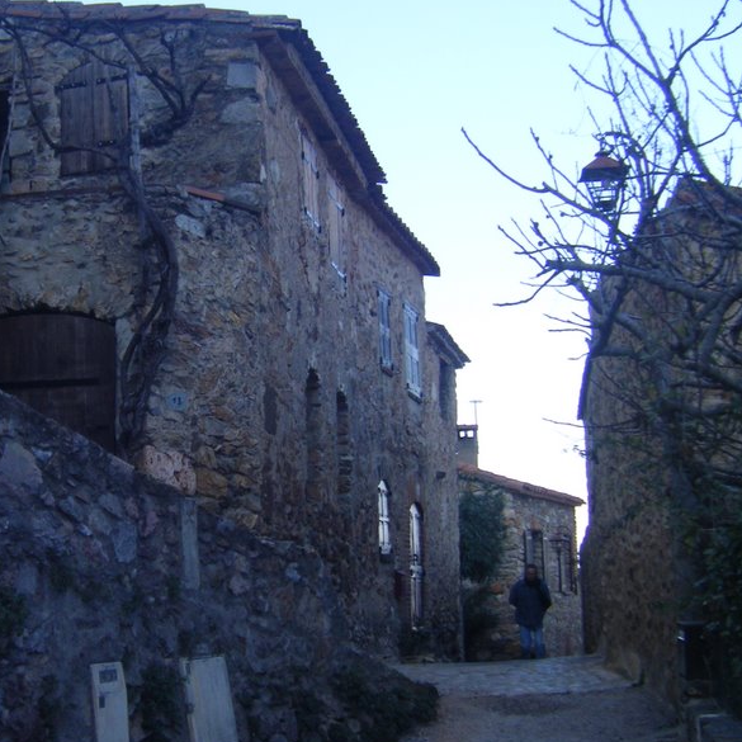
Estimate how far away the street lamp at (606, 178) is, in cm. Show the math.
Edge pixels: (624, 162), (593, 207)
True size ≈ 32.0 cm
Apparent size = √((624 - 593)² + (207 - 162)²) = 55 px
Focal length ≈ 1270 px
Distance from the camera = focal length × true size / apparent size = 1270 × 32.0 / 55 = 738.9 cm
